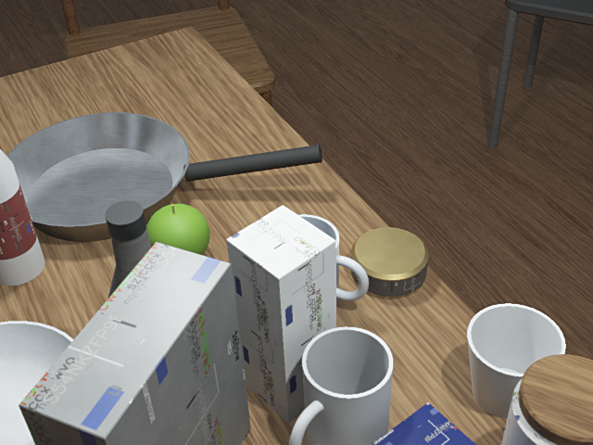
depth reading for the pan near (117,170): 105.4 centimetres
camera depth of the box near (151,362): 53.2 centimetres
camera-nearest of the can near (391,261) and the point at (166,151): The can near (391,261)
the point at (143,185) range from camera: 102.6 centimetres
estimated depth of the point at (199,425): 62.4 centimetres
distance from camera to the point at (517,336): 75.9 centimetres
depth at the point at (306,155): 95.6 centimetres
shallower of the point at (273,311) and the point at (170,207): The point at (273,311)
